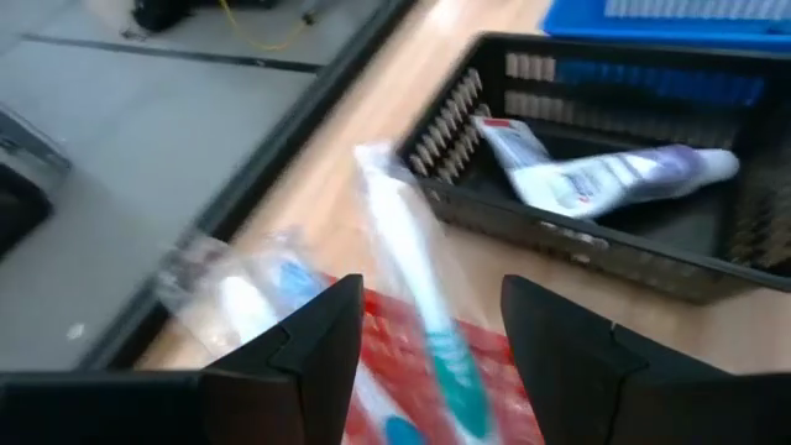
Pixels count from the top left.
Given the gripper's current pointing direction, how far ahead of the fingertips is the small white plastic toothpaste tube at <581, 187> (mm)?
78
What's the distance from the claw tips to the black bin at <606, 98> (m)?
0.165
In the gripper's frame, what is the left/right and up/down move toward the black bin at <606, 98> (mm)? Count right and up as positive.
98, 47
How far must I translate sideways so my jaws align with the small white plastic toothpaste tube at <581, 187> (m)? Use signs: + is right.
0.071
